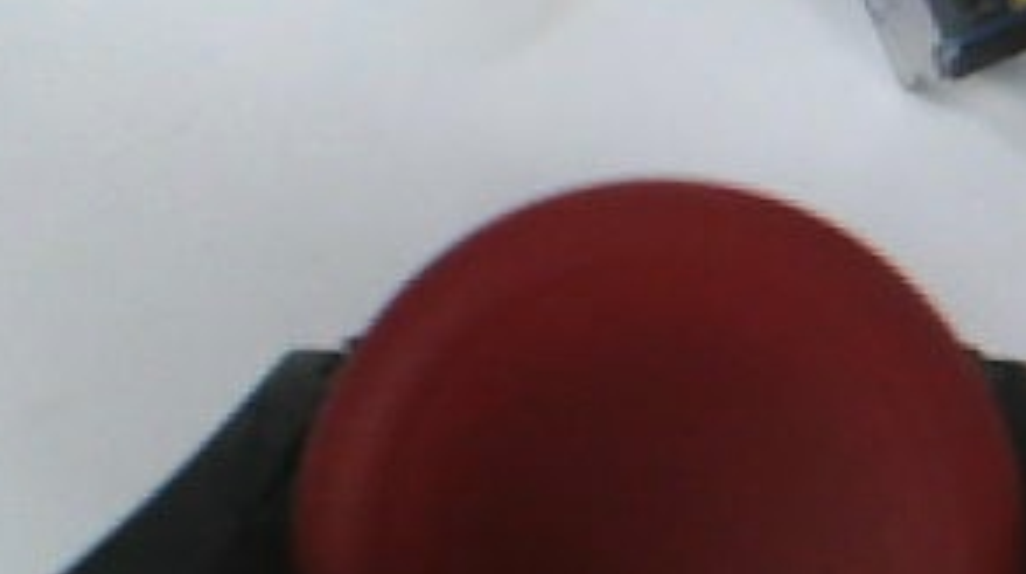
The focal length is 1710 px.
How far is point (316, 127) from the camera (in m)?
0.169
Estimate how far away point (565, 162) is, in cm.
16.8
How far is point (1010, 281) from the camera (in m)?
0.165
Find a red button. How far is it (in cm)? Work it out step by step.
Location: (663, 551)
Opposite edges: (295, 563), (1020, 563)
Size in the image = 1020 - 295 = 725 px
Actual size ≈ 3.9 cm
Distance from the camera = focal length × actual size / size in the image = 1710 × 3.9 / 725 = 9.2 cm
